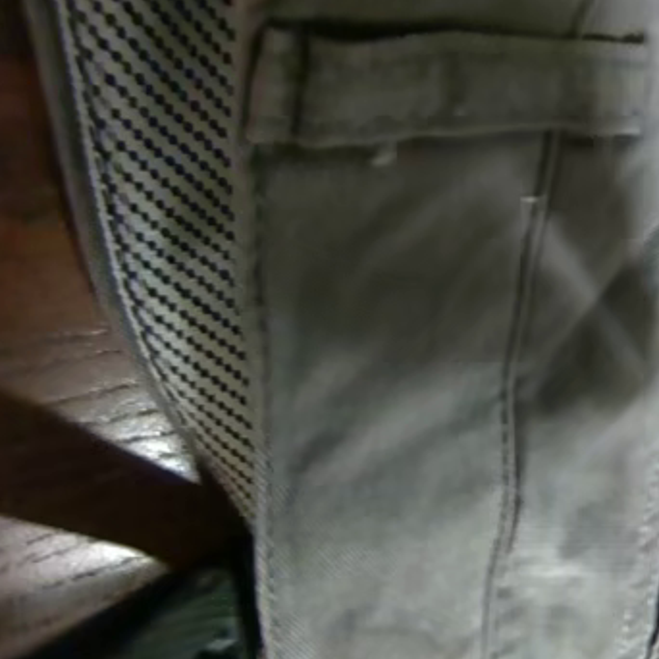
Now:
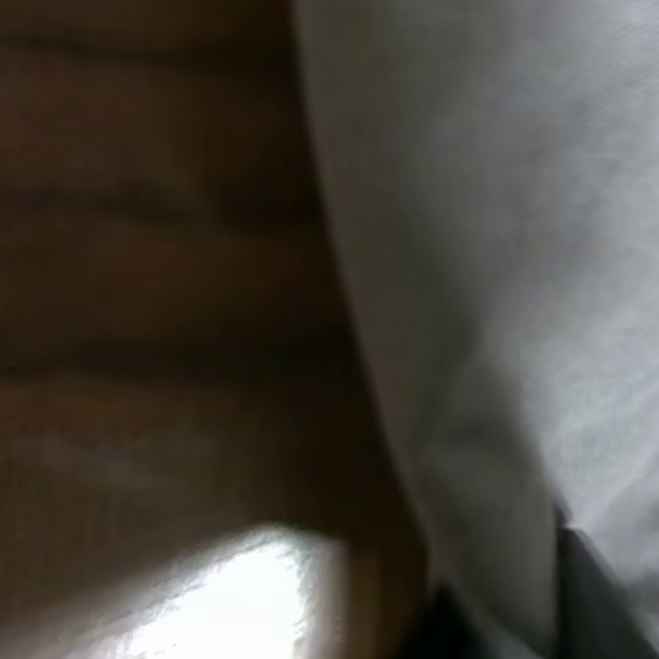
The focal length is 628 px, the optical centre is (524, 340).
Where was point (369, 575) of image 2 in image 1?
moved
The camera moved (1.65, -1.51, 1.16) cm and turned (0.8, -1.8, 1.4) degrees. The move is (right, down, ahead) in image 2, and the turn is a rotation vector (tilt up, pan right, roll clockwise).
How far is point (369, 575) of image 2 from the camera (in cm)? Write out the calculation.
In image 1: it moved, so can't triangulate
Depth ≈ 10.5 cm
